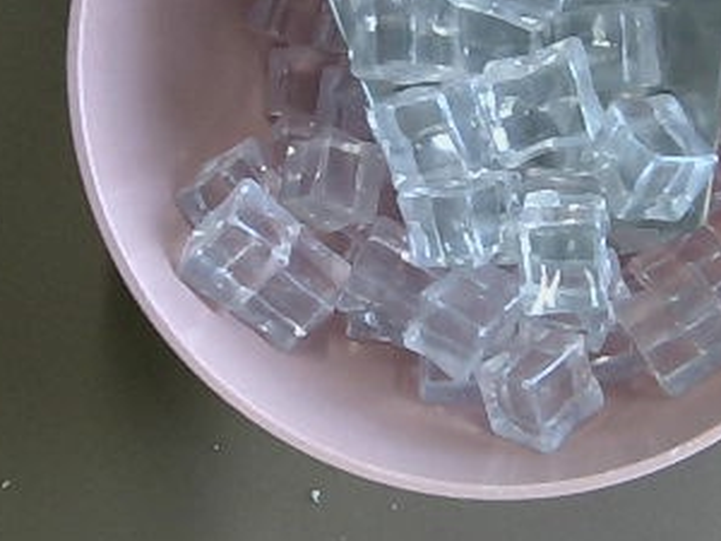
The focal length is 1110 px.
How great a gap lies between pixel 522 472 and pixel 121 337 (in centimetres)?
14.6

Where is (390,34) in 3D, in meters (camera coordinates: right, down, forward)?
(0.007, -0.057, 0.266)

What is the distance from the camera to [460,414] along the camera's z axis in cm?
29.9

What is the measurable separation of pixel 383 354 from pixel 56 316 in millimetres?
113

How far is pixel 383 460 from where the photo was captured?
27.0 cm

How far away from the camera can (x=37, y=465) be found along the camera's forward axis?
14.21 inches

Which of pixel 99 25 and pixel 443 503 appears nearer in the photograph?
pixel 99 25

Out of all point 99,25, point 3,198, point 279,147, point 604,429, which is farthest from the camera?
point 3,198

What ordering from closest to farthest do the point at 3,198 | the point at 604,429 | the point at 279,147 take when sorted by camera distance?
1. the point at 604,429
2. the point at 279,147
3. the point at 3,198

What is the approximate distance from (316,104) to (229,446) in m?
0.117

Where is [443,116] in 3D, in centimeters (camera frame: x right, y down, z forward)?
(2.0, -3.7, 26.8)

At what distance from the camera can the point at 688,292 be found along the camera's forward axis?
286mm

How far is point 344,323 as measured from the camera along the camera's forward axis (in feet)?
1.032

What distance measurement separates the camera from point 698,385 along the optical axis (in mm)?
284

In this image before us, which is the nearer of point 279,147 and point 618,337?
point 618,337

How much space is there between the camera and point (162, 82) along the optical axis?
0.976ft

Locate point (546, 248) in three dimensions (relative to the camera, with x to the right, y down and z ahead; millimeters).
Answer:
(45, -5, 271)

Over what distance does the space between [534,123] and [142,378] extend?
162mm

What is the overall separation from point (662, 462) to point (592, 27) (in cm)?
10.5

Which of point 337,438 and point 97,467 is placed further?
point 97,467

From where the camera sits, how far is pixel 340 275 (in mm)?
302

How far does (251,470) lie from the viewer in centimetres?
36.3

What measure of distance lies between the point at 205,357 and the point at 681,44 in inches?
5.37
